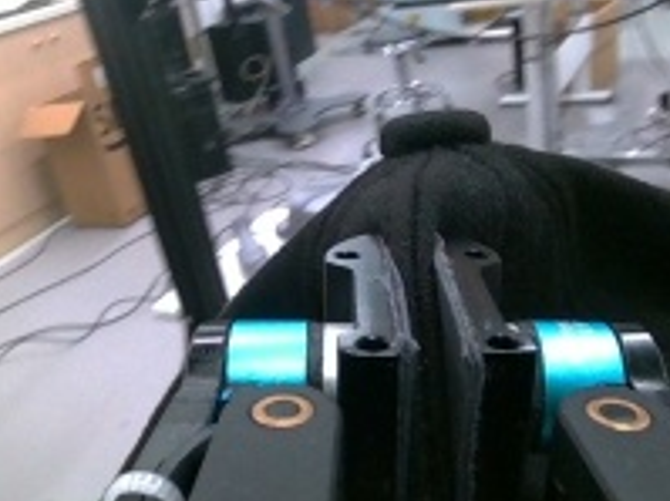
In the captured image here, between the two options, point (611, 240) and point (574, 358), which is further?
point (611, 240)

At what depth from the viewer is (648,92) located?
10.303 feet

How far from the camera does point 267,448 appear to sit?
65 mm

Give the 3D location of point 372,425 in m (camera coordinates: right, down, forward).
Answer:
(0.004, 0.019, 0.081)

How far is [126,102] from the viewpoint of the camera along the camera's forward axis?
1.275 m

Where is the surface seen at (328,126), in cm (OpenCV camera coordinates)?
(-3.4, -63.0, 371.8)

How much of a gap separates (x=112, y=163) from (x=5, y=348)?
91.6 cm

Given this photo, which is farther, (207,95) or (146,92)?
(207,95)

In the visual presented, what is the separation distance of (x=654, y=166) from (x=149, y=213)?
1818mm

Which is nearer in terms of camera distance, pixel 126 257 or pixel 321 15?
pixel 126 257

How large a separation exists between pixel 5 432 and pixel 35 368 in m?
0.286

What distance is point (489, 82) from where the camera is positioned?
382.9 centimetres

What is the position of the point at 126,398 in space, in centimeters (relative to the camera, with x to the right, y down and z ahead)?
(-54.0, 38.3, 188.2)

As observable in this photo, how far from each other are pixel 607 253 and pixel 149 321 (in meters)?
2.154

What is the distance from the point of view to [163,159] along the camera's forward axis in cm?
131.6

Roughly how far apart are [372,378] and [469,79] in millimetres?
4035

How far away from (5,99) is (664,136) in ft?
8.329

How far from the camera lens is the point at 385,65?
4.250 m

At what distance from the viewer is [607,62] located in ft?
11.120

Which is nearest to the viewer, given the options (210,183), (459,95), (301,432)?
(301,432)

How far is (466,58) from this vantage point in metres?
4.336

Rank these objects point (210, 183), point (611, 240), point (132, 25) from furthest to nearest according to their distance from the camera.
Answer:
point (210, 183)
point (132, 25)
point (611, 240)

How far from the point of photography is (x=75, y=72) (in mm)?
3169
